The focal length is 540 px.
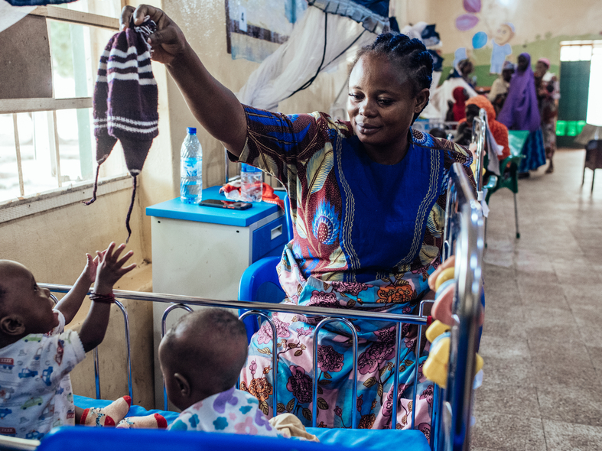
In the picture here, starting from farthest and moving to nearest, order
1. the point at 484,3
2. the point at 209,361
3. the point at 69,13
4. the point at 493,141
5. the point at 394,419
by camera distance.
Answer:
the point at 484,3 > the point at 493,141 > the point at 69,13 > the point at 394,419 > the point at 209,361

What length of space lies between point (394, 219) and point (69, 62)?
1.78 metres

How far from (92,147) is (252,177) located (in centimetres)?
85

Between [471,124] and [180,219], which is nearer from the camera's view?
[180,219]

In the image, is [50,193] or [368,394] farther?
[50,193]

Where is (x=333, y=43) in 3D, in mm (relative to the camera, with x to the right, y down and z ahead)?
(232, -1324, 3904)

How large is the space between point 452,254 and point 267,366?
0.75 meters

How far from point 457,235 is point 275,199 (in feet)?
6.50

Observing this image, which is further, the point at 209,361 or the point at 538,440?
the point at 538,440

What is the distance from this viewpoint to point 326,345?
157 centimetres

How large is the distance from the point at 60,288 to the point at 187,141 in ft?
4.75

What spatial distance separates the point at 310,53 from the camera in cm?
383

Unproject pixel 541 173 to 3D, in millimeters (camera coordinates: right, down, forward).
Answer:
(4081, -882, 9336)

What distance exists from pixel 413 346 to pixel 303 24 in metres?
2.98

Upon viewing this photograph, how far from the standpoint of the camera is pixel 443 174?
5.59ft

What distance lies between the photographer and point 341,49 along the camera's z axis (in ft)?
13.0

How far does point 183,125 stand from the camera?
9.32ft

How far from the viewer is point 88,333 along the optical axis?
1219mm

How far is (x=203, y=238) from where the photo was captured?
248 centimetres

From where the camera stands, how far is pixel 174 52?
127 centimetres

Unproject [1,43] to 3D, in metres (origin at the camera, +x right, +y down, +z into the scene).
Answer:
(-1.12, -0.68, 1.95)

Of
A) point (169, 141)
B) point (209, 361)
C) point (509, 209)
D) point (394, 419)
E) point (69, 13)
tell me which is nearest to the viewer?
point (209, 361)

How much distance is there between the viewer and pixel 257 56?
3573 mm
